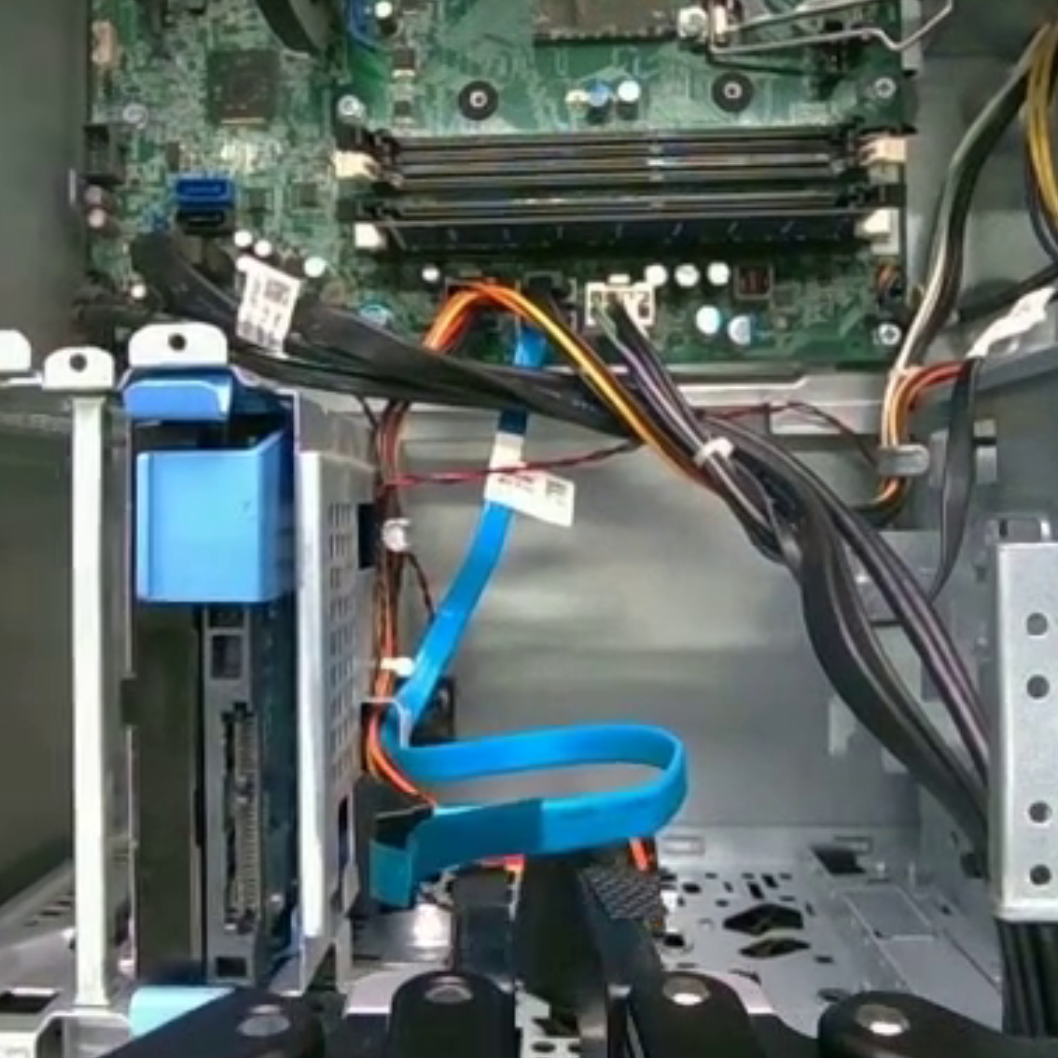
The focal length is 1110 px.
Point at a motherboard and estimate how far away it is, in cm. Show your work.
Pixel: (577, 57)
Edges: (93, 88), (908, 88)
Apparent size = 908 - 93 = 815 px
True size ~ 24.5 cm
Depth = focal length * true size / apparent size = 1110 * 24.5 / 815 = 33.4 cm
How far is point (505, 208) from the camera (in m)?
0.317
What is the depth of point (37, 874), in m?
0.292
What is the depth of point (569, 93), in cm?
32.9
